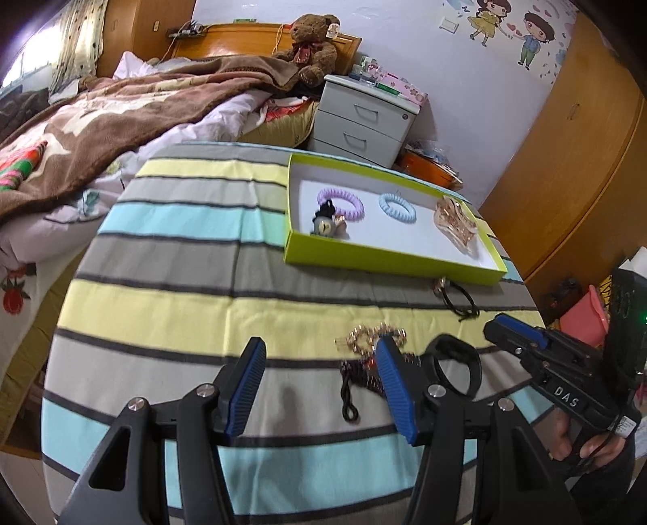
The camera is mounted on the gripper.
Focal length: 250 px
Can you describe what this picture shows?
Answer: Your black and blue grippers are in front of a striped surface holding hair ties and other small accessories, some in a shallow green and white box, with a bed, a grey bedside cabinet and wooden wardrobes behind.
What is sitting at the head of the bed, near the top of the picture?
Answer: It is a brown teddy bear.
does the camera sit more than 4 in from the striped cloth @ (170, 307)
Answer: yes
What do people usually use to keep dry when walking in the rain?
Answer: An umbrella or a raincoat
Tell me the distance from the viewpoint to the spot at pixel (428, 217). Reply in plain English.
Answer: 13.0 in, roughly.
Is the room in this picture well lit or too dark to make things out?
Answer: The room is well lit, and things are easy to make out.
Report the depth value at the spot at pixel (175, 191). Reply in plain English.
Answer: I'd say 9.0 in.
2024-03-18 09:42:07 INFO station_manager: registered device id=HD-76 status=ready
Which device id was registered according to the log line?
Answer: The registered device id is HD-76.
